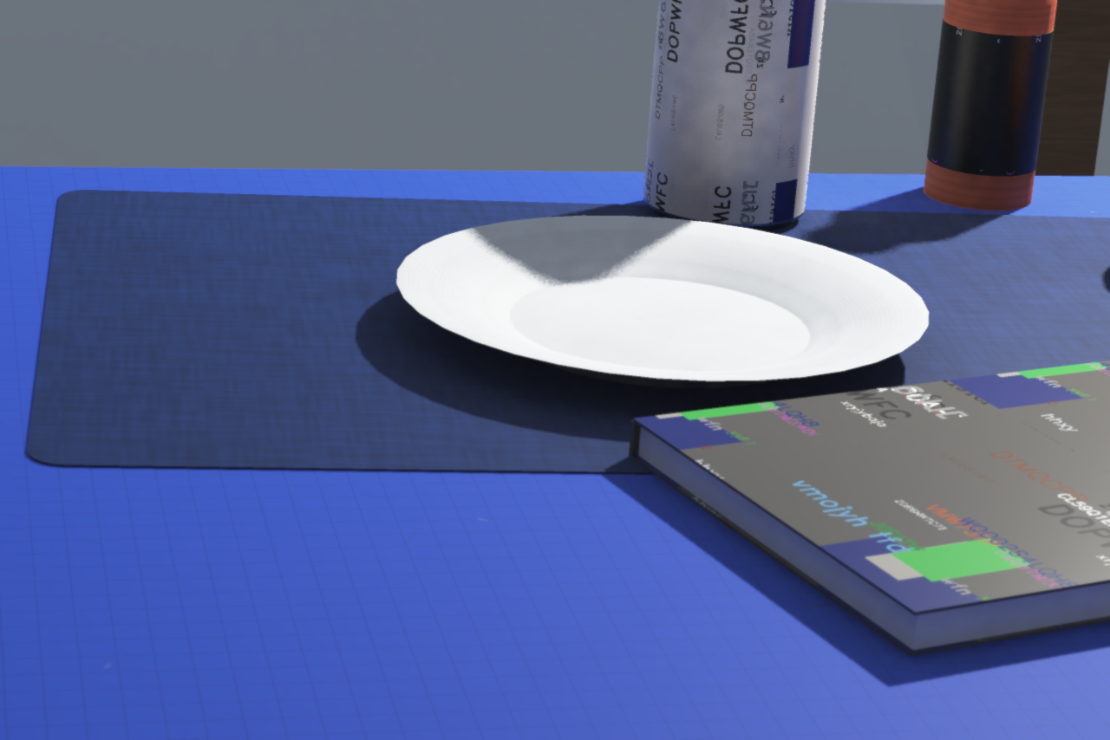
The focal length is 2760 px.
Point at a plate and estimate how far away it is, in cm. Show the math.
Pixel: (662, 300)
Edges: (397, 276), (925, 328)
Apparent span = √((925 - 397)² + (328 - 276)²) = 531 px
Real span ≈ 18.4 cm
Depth = focal length · real span / apparent span = 2760 · 18.4 / 531 = 95.6 cm
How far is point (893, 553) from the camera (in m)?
0.764
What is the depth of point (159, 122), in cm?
444.8
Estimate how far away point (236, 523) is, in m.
0.788
